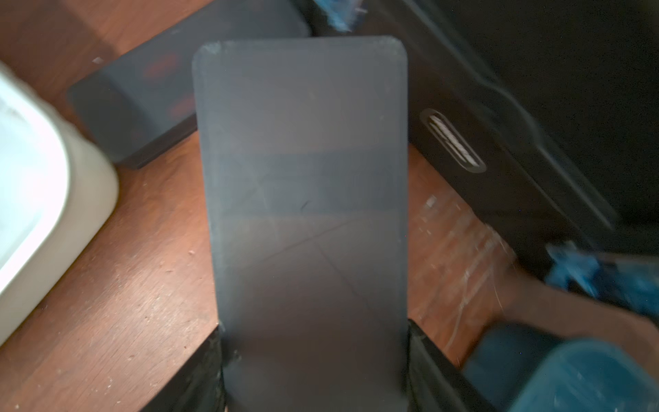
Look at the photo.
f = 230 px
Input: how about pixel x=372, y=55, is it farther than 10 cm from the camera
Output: no
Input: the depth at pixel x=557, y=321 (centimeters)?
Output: 24.4 cm
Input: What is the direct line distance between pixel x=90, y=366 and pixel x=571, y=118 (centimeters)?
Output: 36.6 cm
